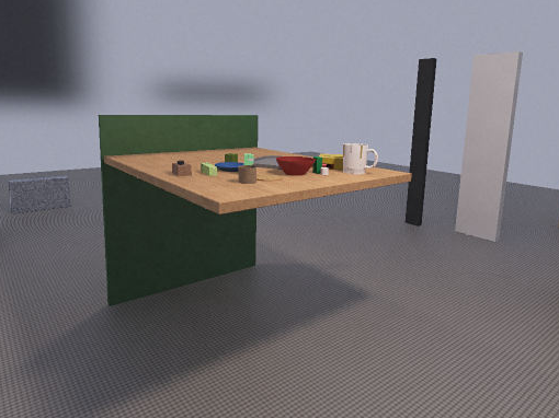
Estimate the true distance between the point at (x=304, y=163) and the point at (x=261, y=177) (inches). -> Roughly 5.9 inches.
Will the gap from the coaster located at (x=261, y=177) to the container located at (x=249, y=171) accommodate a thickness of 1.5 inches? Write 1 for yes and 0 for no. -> 0
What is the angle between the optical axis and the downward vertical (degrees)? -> Roughly 75 degrees.
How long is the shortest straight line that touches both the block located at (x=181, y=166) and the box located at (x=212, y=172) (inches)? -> Roughly 2.0 inches.
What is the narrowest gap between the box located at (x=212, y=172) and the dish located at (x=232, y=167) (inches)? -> Roughly 1.0 inches.
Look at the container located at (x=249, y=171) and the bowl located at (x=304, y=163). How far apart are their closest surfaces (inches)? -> Roughly 5.1 inches.
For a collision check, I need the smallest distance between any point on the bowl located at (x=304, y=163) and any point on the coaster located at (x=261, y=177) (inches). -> Roughly 1.4 inches.
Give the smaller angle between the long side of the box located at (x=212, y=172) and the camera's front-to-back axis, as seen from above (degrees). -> Roughly 28 degrees.
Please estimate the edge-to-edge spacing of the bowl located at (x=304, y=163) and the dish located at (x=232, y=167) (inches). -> Roughly 4.1 inches.
